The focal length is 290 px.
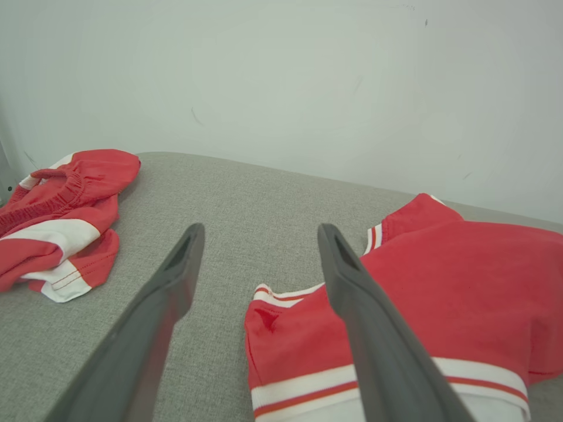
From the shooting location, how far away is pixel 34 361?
5.99 inches

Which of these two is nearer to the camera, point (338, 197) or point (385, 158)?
point (338, 197)

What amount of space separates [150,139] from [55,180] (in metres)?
0.373

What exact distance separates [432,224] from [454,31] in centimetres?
40.0

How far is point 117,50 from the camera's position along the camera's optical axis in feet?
1.747

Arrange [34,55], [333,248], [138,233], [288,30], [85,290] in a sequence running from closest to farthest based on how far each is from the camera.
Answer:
[333,248] < [85,290] < [138,233] < [288,30] < [34,55]

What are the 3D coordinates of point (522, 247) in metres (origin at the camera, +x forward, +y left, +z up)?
(0.223, -0.182, -0.027)

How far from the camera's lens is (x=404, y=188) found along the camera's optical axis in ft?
1.977

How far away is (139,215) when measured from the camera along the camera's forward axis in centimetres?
27.7

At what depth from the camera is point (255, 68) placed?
0.528 m

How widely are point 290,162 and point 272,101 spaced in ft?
0.411

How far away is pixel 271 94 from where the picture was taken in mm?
546

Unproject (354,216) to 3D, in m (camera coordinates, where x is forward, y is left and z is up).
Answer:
(0.334, -0.084, -0.006)

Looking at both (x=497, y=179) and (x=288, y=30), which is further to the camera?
(x=497, y=179)

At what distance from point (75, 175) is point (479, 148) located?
0.644m

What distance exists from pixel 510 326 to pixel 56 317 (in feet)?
0.957

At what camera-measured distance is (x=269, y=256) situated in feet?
0.820

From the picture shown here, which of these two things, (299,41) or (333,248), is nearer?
(333,248)

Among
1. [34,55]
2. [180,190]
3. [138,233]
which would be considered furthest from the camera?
[34,55]

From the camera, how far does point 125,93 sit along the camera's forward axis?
0.568 metres

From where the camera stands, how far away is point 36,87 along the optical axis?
57.8 centimetres

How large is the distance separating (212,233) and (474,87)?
521 mm

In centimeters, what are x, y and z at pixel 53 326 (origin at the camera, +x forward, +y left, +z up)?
(17.1, 15.2, -7.7)
